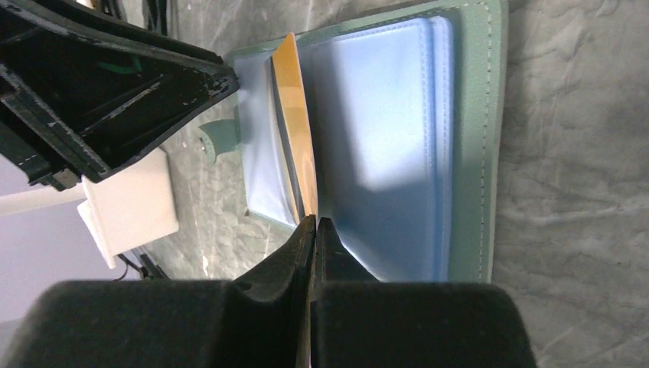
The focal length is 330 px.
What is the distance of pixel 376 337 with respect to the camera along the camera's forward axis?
0.030 m

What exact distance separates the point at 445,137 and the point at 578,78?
3.5cm

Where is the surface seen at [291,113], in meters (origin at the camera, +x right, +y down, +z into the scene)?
(-0.017, -0.031, 0.148)

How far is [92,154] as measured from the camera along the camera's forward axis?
0.148 metres

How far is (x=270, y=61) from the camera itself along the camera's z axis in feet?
0.494

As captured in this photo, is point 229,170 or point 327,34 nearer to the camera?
point 327,34

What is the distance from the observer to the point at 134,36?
0.167 meters

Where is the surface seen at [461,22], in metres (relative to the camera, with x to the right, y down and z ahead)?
(0.036, -0.044, 0.091)

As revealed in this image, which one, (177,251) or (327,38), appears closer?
(327,38)

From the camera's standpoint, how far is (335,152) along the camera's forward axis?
0.468 ft

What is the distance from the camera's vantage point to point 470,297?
0.104ft

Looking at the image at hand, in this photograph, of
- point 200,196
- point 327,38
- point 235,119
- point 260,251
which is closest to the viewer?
point 327,38

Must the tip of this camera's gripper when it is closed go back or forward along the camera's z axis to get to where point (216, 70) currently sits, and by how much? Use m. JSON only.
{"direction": "forward", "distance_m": 0.026}

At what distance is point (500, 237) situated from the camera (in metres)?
0.105

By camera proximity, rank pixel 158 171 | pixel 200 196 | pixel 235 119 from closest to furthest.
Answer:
1. pixel 235 119
2. pixel 200 196
3. pixel 158 171

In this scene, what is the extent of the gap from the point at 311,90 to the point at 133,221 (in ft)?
0.970

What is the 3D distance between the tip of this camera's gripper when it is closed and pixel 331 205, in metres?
0.011

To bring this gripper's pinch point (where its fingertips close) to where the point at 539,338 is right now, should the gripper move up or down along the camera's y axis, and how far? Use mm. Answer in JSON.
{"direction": "down", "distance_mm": 30}

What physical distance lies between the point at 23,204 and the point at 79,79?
1.399ft

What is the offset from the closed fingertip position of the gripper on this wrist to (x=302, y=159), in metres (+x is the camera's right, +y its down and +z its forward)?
(-0.007, -0.029, 0.001)

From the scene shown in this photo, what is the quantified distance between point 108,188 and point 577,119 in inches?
14.31

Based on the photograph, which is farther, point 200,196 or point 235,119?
point 200,196

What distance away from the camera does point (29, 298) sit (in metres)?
0.694

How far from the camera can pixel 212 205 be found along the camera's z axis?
0.290 metres

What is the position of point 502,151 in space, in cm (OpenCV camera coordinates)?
(5.1, -0.9, 9.7)

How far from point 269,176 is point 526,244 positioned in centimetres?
13.2
